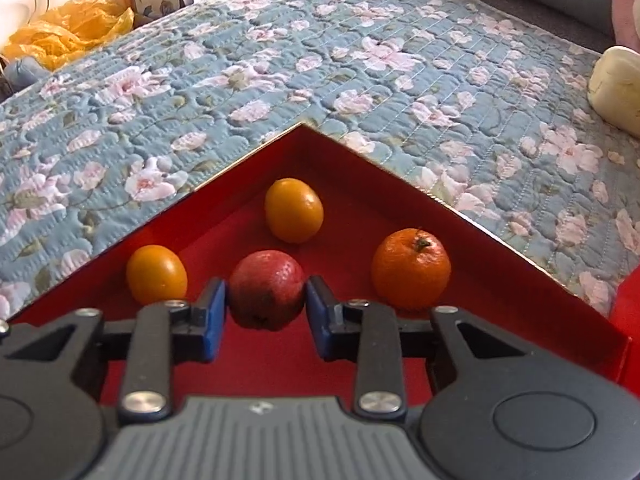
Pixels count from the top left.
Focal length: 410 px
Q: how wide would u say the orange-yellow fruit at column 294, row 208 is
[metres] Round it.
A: Maybe 0.03 m.
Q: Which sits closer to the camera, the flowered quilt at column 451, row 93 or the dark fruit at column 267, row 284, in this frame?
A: The dark fruit is the nearer one.
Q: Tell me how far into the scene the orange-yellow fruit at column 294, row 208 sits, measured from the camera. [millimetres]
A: The orange-yellow fruit at column 294, row 208 sits about 219 mm away.
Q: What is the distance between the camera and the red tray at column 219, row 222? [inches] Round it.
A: It's 9 in away.
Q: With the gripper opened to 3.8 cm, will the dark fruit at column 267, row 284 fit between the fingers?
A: Yes.
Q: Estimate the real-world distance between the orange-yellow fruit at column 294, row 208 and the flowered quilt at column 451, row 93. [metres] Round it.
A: My estimate is 0.22 m.
